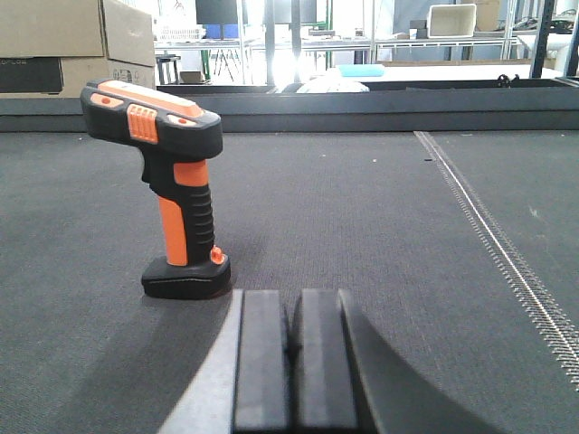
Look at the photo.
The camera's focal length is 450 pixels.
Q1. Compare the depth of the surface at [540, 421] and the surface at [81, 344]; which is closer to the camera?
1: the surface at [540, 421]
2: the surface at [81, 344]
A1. 1: the surface at [540, 421]

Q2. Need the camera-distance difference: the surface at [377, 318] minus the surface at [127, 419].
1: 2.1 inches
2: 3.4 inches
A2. 2: 3.4 inches

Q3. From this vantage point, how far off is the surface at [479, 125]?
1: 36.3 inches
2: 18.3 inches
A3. 1: 36.3 inches

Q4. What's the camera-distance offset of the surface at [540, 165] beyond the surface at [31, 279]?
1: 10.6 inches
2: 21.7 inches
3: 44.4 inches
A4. 1: 10.6 inches

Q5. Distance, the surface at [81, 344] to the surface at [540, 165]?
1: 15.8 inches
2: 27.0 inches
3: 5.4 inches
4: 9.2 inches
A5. 2: 27.0 inches

